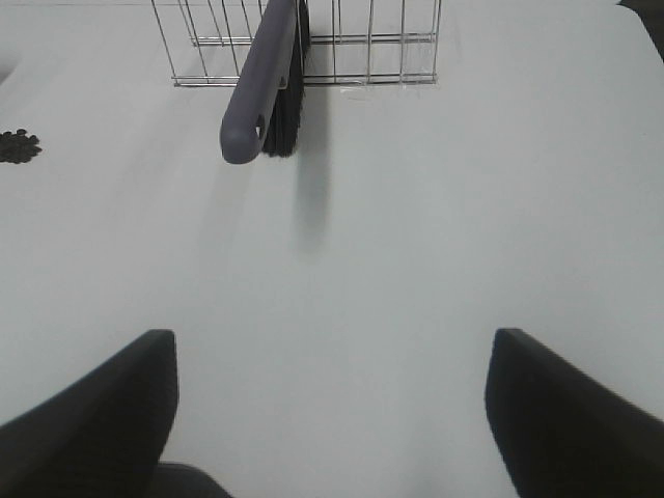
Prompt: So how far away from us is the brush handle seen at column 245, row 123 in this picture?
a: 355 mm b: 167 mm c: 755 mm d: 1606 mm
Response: a: 355 mm

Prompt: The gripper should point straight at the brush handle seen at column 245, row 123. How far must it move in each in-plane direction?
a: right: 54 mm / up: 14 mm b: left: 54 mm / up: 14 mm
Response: b: left: 54 mm / up: 14 mm

